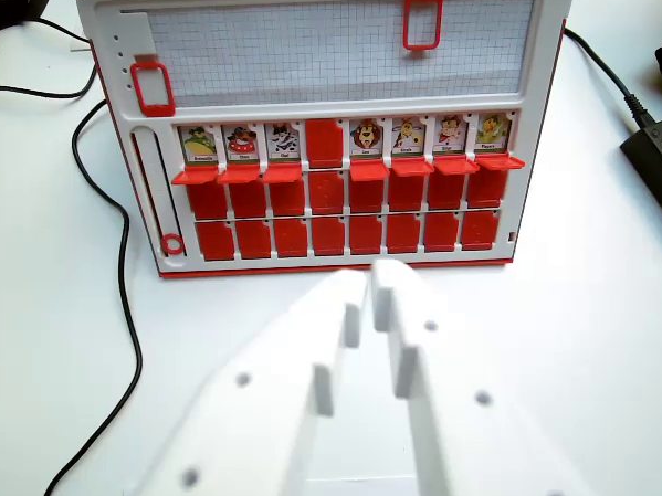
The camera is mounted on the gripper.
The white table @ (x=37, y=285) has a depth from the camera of 325 millimetres.
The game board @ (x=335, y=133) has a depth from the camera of 273 millimetres.
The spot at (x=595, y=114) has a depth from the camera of 383 millimetres.
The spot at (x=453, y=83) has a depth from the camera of 257 millimetres.
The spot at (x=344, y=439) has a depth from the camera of 292 millimetres.
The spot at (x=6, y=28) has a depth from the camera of 410 millimetres.
